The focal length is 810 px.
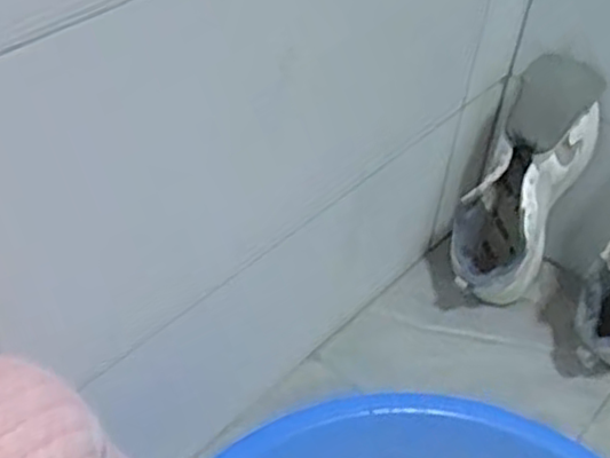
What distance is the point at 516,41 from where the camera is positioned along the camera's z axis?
0.928 meters

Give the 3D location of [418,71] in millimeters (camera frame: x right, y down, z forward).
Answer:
(113, -156, 802)

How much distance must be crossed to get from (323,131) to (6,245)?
35.5cm

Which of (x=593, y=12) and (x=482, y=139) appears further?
(x=482, y=139)

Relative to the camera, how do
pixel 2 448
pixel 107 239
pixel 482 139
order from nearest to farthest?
pixel 2 448 → pixel 107 239 → pixel 482 139

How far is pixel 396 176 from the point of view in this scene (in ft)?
2.843

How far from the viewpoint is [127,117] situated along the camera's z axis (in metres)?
0.770

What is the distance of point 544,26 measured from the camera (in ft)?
2.971

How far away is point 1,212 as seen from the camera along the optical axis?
0.807m

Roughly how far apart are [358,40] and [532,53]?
319 mm

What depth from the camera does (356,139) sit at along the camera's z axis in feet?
2.552

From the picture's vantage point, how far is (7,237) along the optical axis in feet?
2.744

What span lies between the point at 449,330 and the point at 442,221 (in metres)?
0.138

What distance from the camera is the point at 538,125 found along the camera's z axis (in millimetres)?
909

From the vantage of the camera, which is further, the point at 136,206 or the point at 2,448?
the point at 136,206

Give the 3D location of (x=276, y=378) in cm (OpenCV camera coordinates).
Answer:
(-3.2, 16.7, 90.4)

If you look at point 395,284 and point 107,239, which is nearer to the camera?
point 107,239

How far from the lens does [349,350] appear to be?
0.974m

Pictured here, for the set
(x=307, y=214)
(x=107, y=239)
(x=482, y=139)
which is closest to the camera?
(x=307, y=214)

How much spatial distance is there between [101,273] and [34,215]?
0.121 metres

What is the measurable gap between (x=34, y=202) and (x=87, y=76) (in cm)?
17.1

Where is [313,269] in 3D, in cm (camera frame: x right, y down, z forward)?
(0.8, 4.1, 82.2)

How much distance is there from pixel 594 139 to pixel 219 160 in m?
0.439
